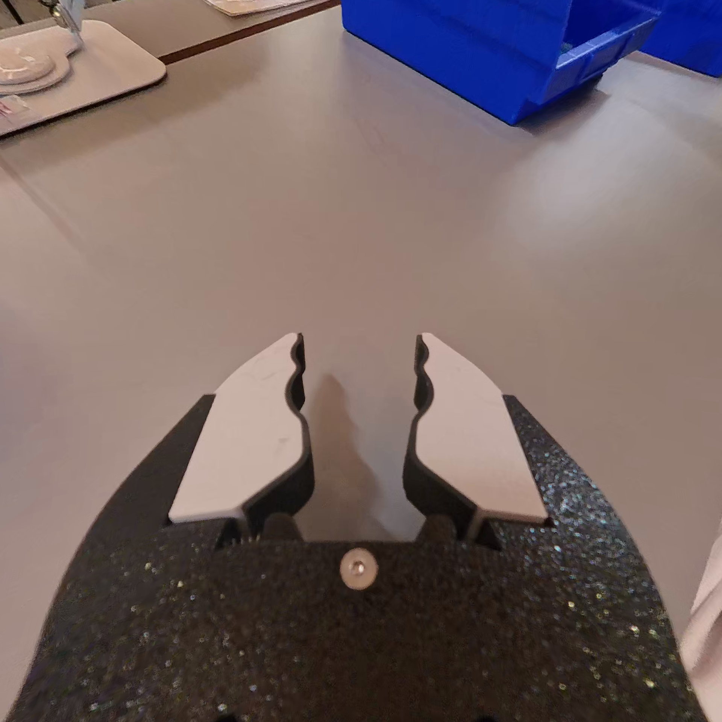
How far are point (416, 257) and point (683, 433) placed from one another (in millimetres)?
194

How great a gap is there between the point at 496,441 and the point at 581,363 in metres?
0.158

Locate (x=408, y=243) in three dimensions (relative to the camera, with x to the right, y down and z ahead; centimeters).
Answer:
(3.6, -8.9, 23.1)

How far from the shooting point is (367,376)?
182 mm

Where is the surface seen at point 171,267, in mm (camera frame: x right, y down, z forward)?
(-131, -65, 209)

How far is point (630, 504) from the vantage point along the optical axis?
0.157 m

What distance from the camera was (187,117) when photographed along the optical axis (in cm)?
28.5

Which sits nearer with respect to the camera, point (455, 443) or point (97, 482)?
point (455, 443)

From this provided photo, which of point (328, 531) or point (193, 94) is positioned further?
point (193, 94)

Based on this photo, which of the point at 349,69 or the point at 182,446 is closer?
the point at 182,446

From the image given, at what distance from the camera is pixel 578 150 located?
29.4 centimetres

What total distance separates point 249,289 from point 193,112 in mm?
223

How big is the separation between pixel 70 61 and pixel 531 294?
0.498 meters

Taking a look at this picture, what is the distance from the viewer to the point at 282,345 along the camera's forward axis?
114 millimetres

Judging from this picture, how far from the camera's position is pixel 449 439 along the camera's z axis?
7.7 centimetres

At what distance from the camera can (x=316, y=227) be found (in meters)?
0.233

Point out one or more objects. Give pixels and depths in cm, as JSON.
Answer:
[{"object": "blue bin", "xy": [469, 50], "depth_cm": 29.0}, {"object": "pale flat base plate", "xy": [97, 78], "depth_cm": 29.8}]

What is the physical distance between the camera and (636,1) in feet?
1.039
